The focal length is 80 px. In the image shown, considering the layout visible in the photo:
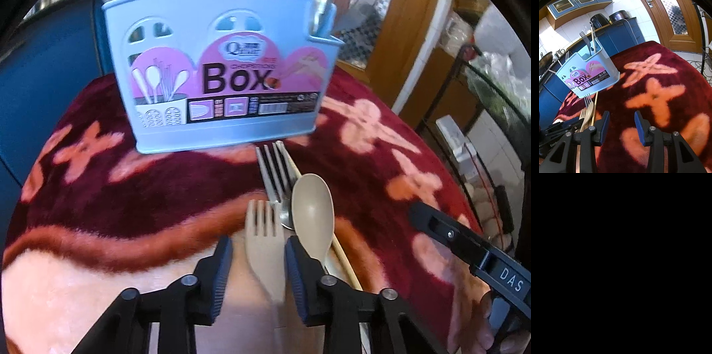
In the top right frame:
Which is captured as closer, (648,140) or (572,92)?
(648,140)

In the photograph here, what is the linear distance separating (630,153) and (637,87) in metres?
0.128

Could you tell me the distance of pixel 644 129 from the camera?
0.076 meters

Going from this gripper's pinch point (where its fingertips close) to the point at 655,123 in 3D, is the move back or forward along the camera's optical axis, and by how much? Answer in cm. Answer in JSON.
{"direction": "back", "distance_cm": 2.2}

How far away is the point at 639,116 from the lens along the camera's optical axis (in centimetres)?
10.0

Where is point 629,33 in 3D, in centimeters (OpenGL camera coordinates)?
(6.9, 80.9, -106.2)

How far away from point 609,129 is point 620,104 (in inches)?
2.13

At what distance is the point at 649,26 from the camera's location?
110.1cm

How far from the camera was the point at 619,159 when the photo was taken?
0.083 m

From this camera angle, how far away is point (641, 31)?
1.266 m

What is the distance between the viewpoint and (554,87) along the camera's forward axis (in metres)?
0.499

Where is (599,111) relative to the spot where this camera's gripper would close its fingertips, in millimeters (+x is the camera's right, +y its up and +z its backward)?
(-56, -12, -49)

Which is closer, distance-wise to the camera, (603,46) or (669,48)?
(603,46)

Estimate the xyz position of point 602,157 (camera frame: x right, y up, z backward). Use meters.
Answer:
(-0.037, -0.117, -0.092)

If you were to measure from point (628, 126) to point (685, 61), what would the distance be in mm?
211

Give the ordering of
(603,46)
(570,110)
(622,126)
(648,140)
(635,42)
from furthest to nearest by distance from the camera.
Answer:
(635,42) > (603,46) > (570,110) > (622,126) > (648,140)

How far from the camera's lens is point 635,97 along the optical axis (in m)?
0.158

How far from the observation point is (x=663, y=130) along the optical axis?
0.091 metres

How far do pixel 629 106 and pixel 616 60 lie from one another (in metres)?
0.286

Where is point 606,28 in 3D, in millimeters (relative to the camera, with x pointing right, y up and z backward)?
(-211, 699, -778)

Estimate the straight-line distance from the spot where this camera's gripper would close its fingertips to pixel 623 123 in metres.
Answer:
0.017

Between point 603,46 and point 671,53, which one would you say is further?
point 603,46

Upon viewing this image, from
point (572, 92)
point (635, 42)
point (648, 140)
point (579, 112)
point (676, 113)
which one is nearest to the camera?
point (648, 140)

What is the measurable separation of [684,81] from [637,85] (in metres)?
0.103

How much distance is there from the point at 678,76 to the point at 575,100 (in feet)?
1.170

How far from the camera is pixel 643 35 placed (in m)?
1.324

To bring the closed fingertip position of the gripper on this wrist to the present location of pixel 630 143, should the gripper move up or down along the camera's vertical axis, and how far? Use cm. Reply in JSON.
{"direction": "down", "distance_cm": 3.6}
